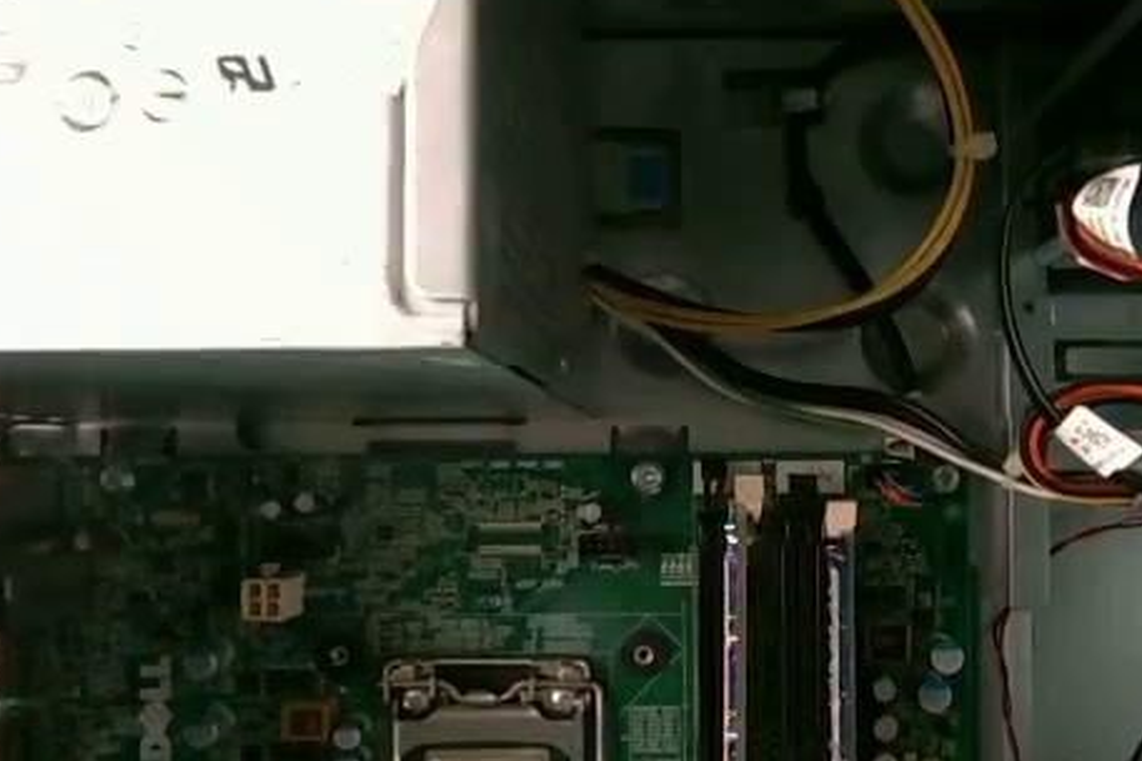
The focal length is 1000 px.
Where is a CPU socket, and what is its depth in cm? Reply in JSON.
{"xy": [489, 734], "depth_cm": 23.8}
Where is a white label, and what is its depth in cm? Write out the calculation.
Position in the image: (1085, 431)
Edges: (1064, 418), (1129, 466)
Size in the image = sqrt((1129 - 1064)**2 + (466 - 418)**2) = 81 px
Physical size ~ 1.3 cm
Depth = focal length * physical size / size in the image = 1000 * 1.3 / 81 = 16.0 cm
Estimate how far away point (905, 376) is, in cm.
25.1
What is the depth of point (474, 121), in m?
0.104
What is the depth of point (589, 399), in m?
0.231
